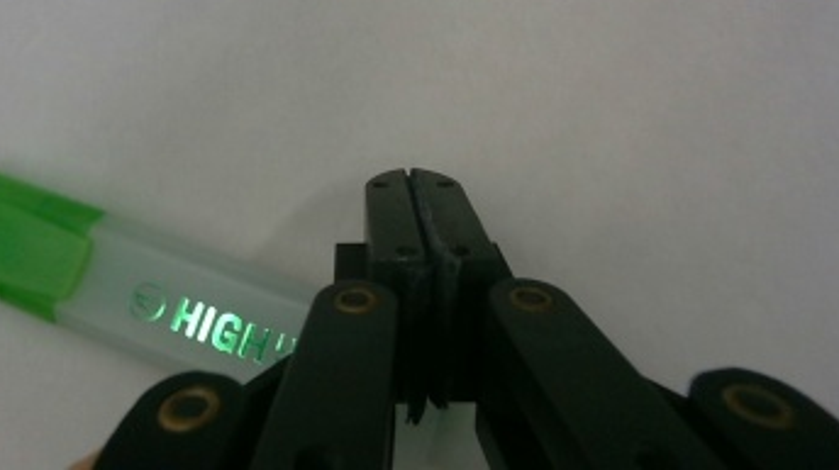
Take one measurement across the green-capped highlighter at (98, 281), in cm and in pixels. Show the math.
Real span: about 2.7 cm
Opposite edges: (81, 328), (121, 221)
Apparent span = sqrt((121 - 81)^2 + (328 - 221)^2) = 114 px
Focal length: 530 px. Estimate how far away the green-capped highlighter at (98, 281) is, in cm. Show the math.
Depth = focal length * real span / apparent span = 530 * 2.7 / 114 = 12.6 cm
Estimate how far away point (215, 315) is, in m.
0.125
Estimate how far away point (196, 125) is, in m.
0.139
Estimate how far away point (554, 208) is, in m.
0.130
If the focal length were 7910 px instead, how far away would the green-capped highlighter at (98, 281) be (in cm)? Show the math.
Depth = focal length * real span / apparent span = 7910 * 2.7 / 114 = 187.3 cm
